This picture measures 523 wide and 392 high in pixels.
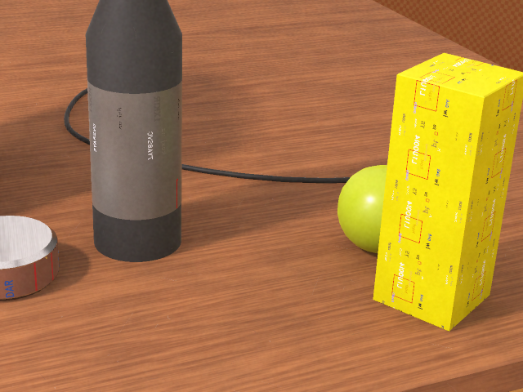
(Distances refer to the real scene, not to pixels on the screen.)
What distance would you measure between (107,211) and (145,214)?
1.28 inches

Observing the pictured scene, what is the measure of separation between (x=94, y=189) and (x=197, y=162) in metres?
0.211

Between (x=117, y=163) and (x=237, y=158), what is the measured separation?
0.256 meters

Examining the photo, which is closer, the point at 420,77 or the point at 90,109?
the point at 420,77

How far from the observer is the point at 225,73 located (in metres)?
1.264

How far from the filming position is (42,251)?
76.0 cm

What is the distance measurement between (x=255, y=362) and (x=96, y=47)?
0.268 m

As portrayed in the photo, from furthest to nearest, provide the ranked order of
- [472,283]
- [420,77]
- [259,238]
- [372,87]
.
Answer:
[372,87]
[259,238]
[472,283]
[420,77]

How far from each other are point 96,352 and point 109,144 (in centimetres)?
17.1

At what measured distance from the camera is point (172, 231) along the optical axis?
32.50 inches

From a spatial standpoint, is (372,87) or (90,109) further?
(372,87)

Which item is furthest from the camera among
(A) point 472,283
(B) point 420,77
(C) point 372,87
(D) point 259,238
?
(C) point 372,87

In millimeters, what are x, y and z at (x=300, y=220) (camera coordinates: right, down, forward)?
(36, 23, 898)

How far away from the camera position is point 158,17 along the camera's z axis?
74.4cm

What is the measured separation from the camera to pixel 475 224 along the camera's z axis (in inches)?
28.24

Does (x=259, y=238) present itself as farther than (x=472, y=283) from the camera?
Yes

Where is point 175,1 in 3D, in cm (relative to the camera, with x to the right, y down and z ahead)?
(-13.9, -31.4, 157.2)

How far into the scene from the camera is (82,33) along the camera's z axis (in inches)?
54.95

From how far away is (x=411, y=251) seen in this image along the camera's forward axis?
73.9 cm

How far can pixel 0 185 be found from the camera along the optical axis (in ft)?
3.080

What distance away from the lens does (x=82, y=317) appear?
2.430 feet

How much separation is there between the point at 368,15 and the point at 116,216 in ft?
2.797

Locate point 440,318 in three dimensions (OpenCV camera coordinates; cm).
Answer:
(13.6, 9.3, 74.3)
